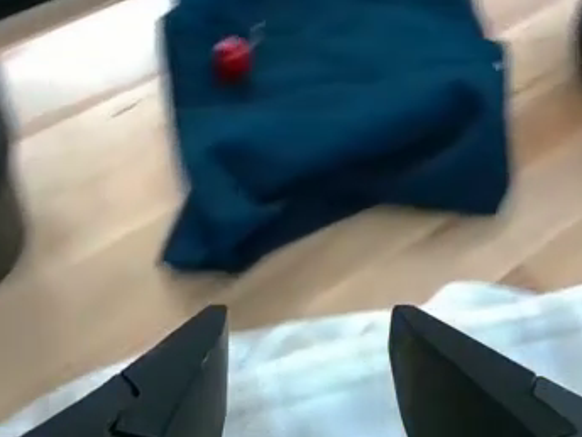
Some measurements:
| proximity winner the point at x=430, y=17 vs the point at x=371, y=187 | The point at x=371, y=187 |
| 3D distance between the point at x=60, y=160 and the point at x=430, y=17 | 269mm |
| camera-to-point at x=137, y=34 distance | 364mm |
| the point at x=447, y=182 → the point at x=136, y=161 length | 180mm |
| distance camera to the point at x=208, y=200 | 271mm |
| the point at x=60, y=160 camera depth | 313mm |
